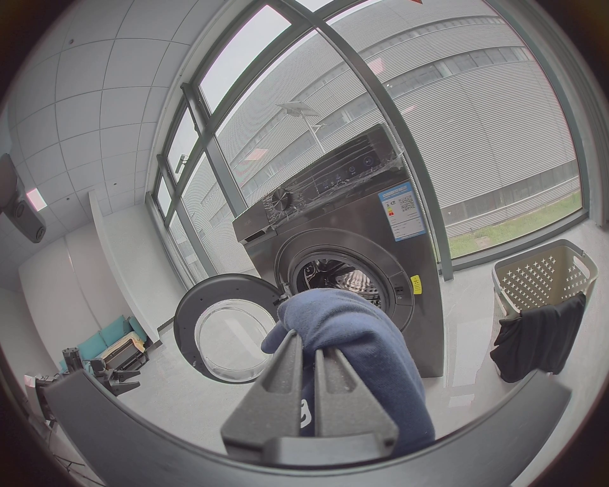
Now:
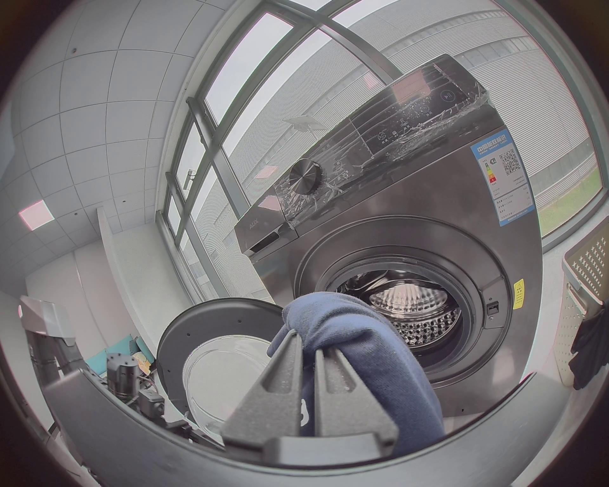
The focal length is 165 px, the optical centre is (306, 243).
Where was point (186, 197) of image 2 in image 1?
[177, 180]
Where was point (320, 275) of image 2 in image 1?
[292, 258]
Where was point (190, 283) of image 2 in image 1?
[179, 262]
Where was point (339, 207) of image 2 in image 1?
[301, 220]
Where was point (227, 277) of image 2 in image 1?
[217, 257]
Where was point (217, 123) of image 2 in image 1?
[211, 111]
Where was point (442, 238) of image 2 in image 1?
[360, 244]
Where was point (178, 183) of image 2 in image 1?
[169, 166]
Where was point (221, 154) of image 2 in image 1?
[213, 141]
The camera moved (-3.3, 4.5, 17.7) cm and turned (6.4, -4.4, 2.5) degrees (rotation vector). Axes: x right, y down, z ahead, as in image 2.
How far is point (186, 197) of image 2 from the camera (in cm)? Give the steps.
Match in image 1: (177, 180)
Lens distortion: too large to triangulate
Depth by eye ≈ 223.2 cm
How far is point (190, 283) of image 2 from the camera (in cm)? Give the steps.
Match in image 1: (179, 262)
Lens distortion: too large to triangulate
Depth by eye ≈ 301.3 cm
